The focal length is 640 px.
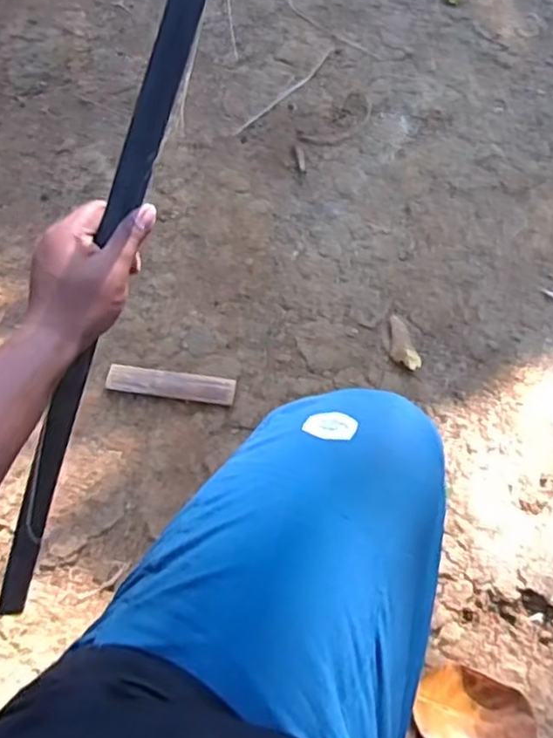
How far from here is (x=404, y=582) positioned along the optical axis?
52.7 cm

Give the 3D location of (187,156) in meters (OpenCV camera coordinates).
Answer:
(-0.147, -0.352, 1.017)

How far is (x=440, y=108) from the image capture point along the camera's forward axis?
1031 millimetres

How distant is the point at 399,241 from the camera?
3.181 feet

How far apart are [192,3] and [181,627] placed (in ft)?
1.429

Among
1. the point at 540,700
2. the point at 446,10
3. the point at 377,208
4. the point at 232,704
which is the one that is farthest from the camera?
the point at 446,10

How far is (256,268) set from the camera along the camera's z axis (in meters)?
0.966

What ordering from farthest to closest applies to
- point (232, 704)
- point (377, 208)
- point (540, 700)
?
point (377, 208)
point (540, 700)
point (232, 704)

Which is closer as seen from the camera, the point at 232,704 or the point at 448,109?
the point at 232,704

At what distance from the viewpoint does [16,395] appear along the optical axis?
0.472 m

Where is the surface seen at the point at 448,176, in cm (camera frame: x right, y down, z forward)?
(28.2, -31.6, 99.5)

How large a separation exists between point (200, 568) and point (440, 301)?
57.3 centimetres

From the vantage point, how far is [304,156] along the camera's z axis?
103.2 centimetres

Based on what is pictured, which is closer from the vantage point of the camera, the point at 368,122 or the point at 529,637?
the point at 529,637

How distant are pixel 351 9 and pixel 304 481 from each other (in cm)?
97.2

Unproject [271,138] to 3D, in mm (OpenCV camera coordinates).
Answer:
(-9, -396, 1042)

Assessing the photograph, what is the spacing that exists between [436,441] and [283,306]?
418 mm

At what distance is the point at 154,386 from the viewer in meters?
0.902

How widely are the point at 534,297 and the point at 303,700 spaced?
2.201 feet

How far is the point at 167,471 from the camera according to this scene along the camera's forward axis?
0.887 m

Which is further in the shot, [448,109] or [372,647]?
[448,109]

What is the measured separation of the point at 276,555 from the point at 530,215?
2.401 feet

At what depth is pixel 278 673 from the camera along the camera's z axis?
470mm
